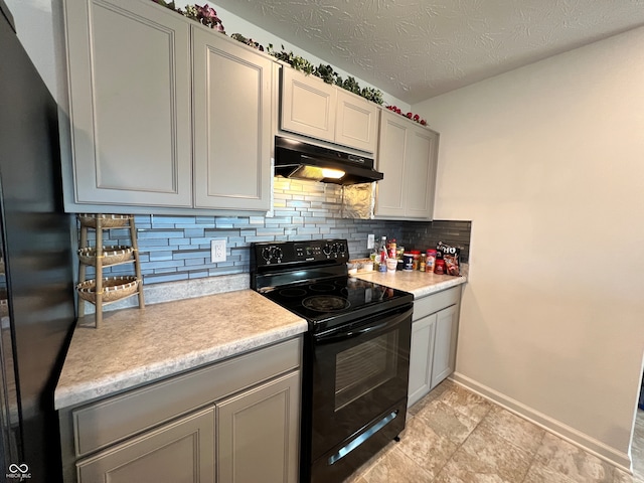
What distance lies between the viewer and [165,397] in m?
0.85

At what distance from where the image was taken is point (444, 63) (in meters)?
1.83

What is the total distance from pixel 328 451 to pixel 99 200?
149cm

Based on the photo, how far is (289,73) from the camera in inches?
53.2

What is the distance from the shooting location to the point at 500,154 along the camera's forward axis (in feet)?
6.46

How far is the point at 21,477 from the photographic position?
1.69ft

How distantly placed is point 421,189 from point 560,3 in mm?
1248

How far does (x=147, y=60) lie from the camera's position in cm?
99

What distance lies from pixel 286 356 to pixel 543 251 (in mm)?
1866

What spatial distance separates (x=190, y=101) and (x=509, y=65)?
2.15 metres

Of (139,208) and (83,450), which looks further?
(139,208)

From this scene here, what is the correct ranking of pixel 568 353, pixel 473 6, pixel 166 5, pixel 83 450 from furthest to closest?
pixel 568 353, pixel 473 6, pixel 166 5, pixel 83 450

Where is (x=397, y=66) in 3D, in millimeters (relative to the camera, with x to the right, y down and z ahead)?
(558, -1281, 1885)

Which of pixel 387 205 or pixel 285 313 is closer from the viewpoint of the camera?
pixel 285 313

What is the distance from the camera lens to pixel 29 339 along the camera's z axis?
0.61m

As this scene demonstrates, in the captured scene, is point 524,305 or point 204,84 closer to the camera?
point 204,84

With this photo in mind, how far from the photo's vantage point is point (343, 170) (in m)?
1.52

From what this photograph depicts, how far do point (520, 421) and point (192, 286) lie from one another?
2.43m

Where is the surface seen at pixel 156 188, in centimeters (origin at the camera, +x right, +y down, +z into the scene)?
(-68, -22, 106)

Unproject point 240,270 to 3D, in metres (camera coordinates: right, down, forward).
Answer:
(-0.51, 0.18, 1.61)

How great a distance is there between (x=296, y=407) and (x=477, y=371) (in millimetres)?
1724

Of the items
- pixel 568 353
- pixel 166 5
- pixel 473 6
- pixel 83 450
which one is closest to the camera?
pixel 83 450

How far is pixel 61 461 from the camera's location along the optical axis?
28.1 inches
